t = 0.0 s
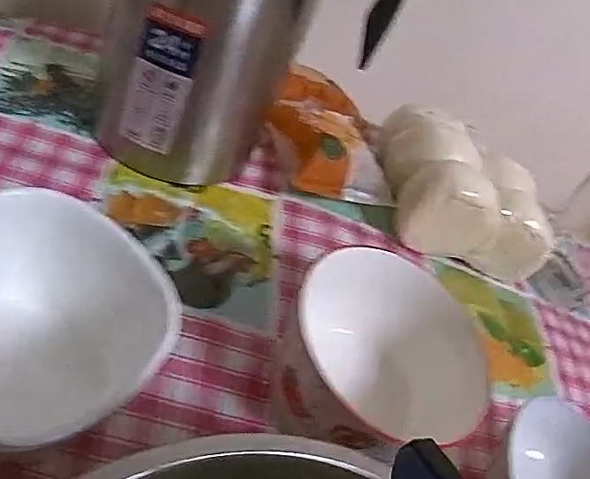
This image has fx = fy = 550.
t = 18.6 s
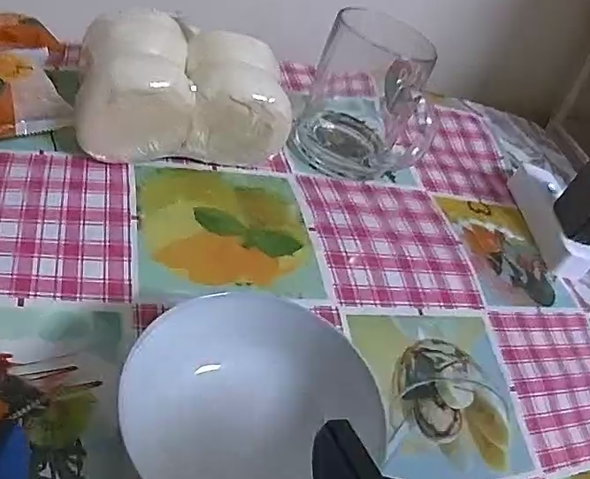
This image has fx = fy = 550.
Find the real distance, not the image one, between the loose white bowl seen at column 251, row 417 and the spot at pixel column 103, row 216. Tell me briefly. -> Close to 6.1in.
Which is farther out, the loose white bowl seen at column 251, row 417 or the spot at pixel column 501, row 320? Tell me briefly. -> Farther: the spot at pixel column 501, row 320
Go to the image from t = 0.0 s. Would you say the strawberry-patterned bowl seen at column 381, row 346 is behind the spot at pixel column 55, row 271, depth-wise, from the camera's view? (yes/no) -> yes
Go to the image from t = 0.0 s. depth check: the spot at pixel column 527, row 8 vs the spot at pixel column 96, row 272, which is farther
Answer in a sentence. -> I'd go with the spot at pixel column 527, row 8.
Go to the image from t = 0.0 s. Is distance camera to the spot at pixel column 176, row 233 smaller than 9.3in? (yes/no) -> no
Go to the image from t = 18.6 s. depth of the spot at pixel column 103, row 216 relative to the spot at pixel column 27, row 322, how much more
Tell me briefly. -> Approximately 2.5in.
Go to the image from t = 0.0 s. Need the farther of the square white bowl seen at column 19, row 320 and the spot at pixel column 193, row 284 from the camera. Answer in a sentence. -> The spot at pixel column 193, row 284 is deeper.
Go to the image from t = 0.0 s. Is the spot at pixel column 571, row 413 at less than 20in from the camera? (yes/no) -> yes
